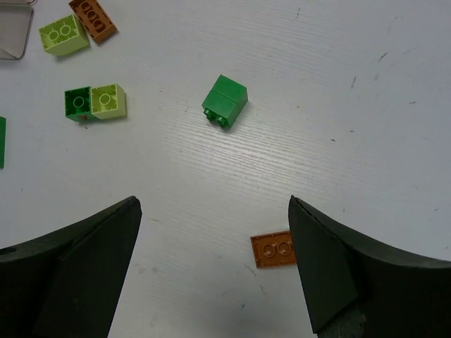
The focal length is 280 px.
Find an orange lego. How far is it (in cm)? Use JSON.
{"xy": [273, 248], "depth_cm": 27.4}
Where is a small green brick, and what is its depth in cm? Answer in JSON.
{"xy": [63, 36], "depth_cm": 33.2}
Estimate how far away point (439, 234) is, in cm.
26.8
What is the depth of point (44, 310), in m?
0.071
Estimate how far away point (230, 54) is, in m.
0.320
